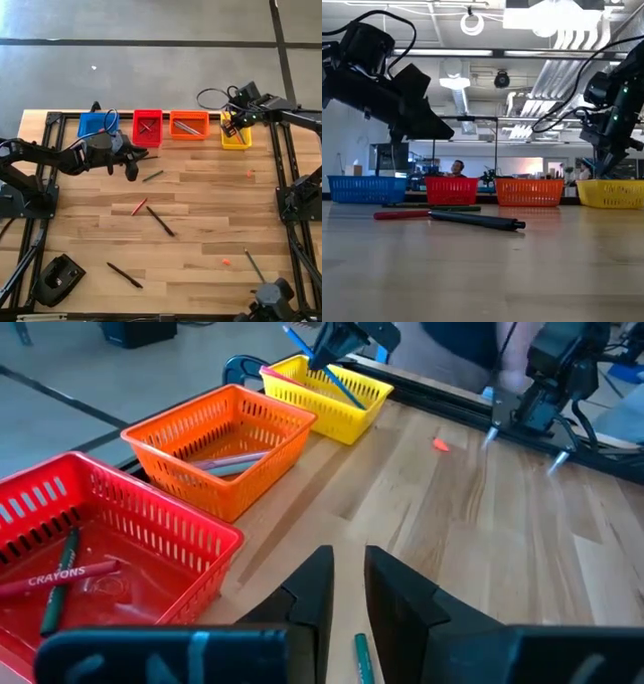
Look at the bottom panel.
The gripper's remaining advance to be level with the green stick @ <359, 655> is 7 centimeters.
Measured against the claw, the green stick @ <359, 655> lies right.
